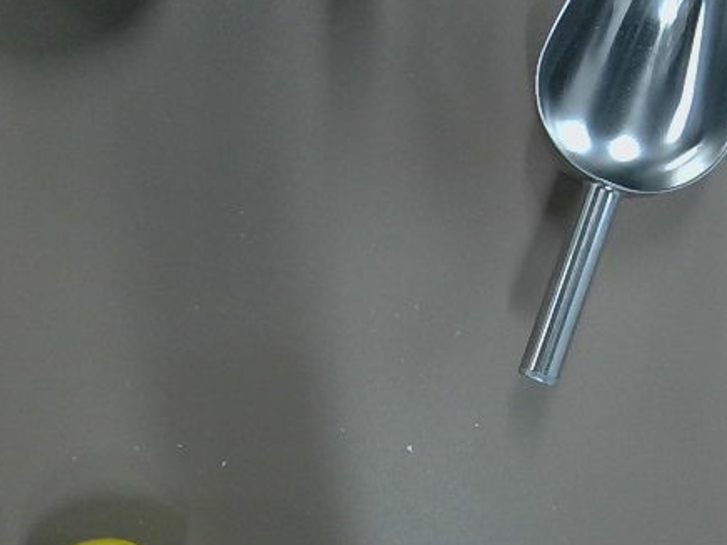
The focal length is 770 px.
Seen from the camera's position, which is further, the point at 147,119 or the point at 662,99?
the point at 147,119

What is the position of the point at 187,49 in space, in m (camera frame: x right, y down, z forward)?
(-0.087, -0.112, 0.396)

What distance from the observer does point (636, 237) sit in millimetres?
388

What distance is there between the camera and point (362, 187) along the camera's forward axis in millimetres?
395

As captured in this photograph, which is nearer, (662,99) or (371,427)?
(662,99)

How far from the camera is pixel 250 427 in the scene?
40.8cm

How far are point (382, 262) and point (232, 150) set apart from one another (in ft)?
0.31

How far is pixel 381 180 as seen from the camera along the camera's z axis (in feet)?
1.29

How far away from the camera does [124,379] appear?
41.0 centimetres

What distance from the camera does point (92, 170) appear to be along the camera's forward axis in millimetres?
403

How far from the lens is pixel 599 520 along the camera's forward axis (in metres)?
0.40

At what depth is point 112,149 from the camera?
402 mm

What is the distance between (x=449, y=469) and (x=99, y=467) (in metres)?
0.18

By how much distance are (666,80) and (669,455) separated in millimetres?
193

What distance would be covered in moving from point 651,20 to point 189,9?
0.742ft

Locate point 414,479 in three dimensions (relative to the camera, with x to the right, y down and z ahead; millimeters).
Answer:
(27, 109, 405)

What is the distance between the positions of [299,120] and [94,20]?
0.11m

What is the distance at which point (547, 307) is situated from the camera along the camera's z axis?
34.5 cm

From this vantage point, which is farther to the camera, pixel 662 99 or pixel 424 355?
pixel 424 355

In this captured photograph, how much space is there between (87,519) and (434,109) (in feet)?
0.92

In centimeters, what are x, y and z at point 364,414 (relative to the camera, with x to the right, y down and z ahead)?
(0.1, 7.4, 40.4)
